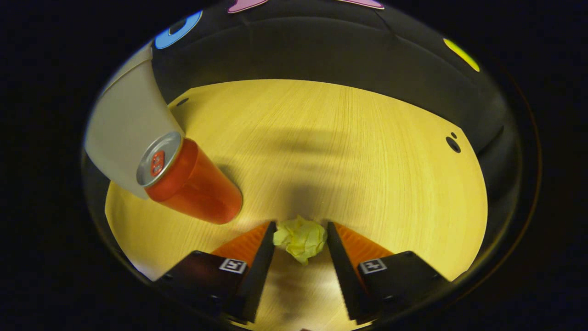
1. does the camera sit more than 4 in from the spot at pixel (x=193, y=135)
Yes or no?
yes
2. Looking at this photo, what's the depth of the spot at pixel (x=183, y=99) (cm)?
about 38.0 cm
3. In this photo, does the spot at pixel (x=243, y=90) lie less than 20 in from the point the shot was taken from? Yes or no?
yes
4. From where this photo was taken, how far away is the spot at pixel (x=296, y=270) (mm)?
about 122 mm
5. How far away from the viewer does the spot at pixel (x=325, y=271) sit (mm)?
about 120 mm
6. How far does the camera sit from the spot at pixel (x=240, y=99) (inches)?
about 12.2 in
